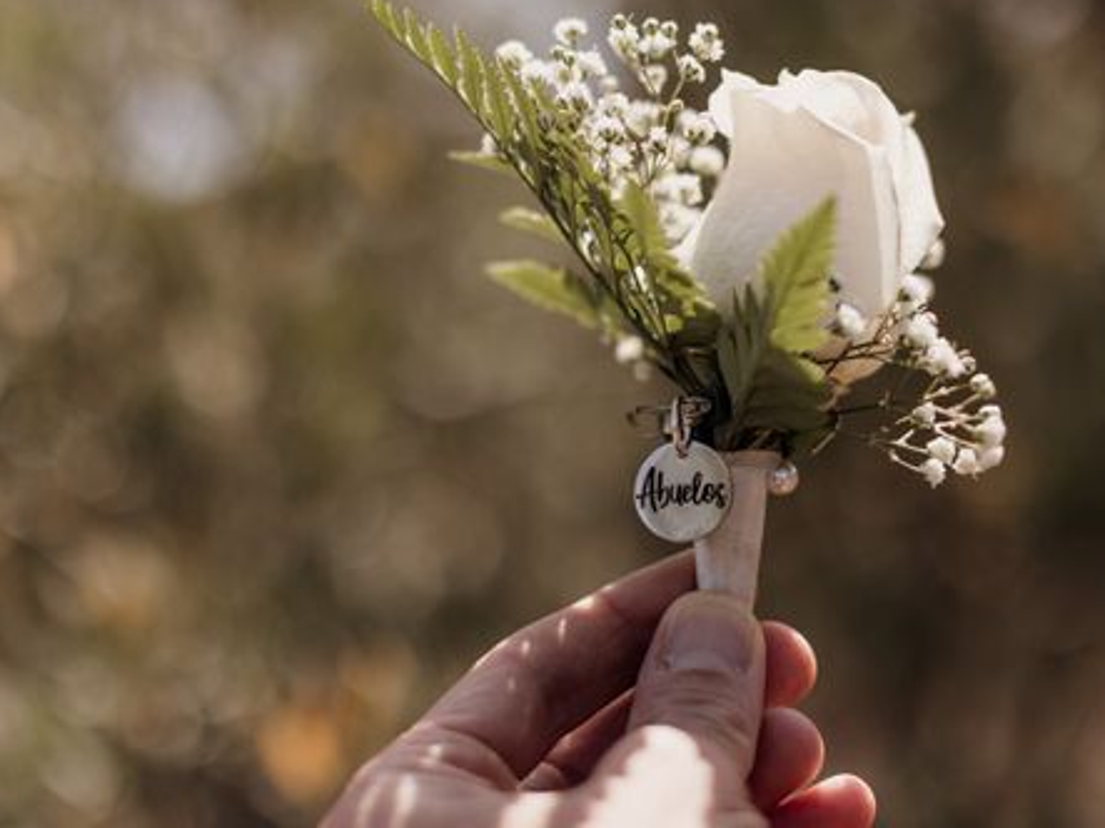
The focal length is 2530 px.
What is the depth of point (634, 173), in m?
0.474
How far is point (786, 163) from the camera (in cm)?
45.3
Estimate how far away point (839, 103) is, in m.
0.463
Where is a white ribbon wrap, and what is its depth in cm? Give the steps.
Position in the image: (739, 529)
Endpoints: (722, 592), (759, 450)
Apparent span = sqrt((759 - 722)^2 + (592 - 450)^2) = 147 px
Real span ≈ 2.8 cm
Depth = focal length * real span / apparent span = 2530 * 2.8 / 147 = 48.2 cm
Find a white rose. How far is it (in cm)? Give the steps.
Position in the image: (809, 170)
Endpoints: (732, 158), (941, 225)
Apparent span = sqrt((941 - 732)^2 + (225 - 158)^2) = 219 px
Real span ≈ 4.0 cm
Depth = focal length * real span / apparent span = 2530 * 4.0 / 219 = 46.2 cm
